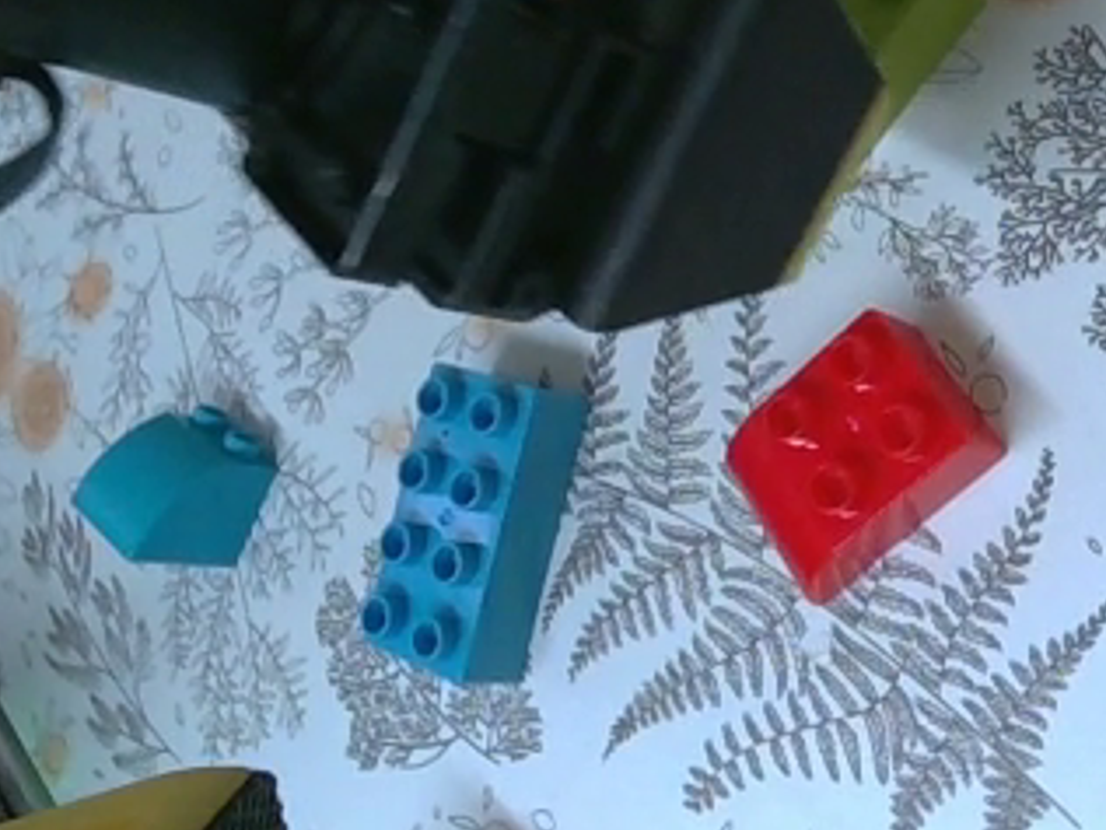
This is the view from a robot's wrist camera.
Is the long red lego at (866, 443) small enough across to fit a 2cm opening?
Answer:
no
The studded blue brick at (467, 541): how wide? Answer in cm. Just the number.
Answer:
3.5
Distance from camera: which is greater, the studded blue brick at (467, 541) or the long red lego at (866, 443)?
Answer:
studded blue brick
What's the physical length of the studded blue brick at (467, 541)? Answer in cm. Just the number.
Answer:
6.2
